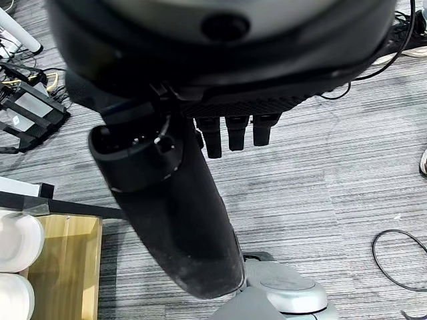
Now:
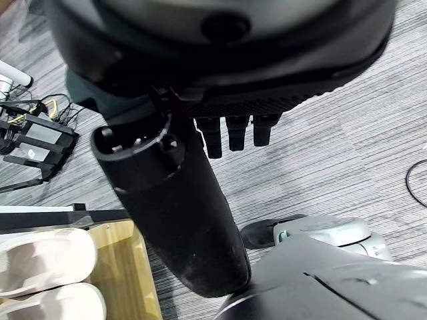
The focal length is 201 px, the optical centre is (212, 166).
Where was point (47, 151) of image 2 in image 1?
[32, 122]
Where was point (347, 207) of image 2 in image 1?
[311, 256]
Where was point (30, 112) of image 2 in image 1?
[28, 79]
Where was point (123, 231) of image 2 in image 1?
[82, 227]
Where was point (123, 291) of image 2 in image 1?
[64, 289]
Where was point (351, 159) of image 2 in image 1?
[326, 211]
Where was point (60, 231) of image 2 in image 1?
[10, 214]
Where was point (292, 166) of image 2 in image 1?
[270, 202]
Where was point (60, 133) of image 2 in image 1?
[51, 108]
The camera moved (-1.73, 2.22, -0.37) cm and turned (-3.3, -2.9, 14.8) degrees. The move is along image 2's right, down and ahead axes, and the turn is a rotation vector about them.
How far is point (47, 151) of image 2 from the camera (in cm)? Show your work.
Match in image 1: (32, 122)
Lens distortion: small
With the camera's turn undone = (32, 122) rotated by (3.3, 2.9, -14.8) degrees = (42, 157)
Disparity in y = 157 − 151 = 6 px, too small to triangulate
Depth by eye ≈ 77.3 cm
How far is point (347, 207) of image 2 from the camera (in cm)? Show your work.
Match in image 1: (311, 256)
Lens distortion: small
With the camera's turn undone = (311, 256) rotated by (3.3, 2.9, -14.8) degrees = (340, 215)
Disparity in y = 215 − 207 = 8 px, too small to triangulate
Depth by eye ≈ 50.5 cm
